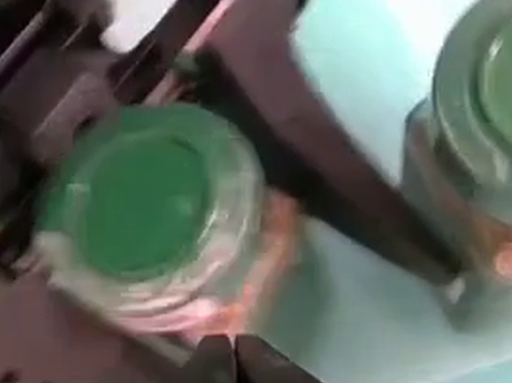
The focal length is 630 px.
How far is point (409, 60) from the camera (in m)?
0.23
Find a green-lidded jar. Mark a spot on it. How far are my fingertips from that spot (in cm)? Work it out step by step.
Where the fingertips would meet: pixel (236, 361), depth ≈ 10.9 cm
Green-lidded jar: pixel (163, 232), depth ≈ 12.0 cm
Ahead = object depth − fingertip depth = 12.0 − 10.9 = 1.1 cm
Right of the fingertips ≈ -1.3 cm
Down from the fingertips ≈ -2.3 cm
Distance = √(ahead² + right² + down²) = √(1.1² + (-1.3)² + (-2.3)²) = 2.9 cm
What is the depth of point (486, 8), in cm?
11.4
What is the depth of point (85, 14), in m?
0.14
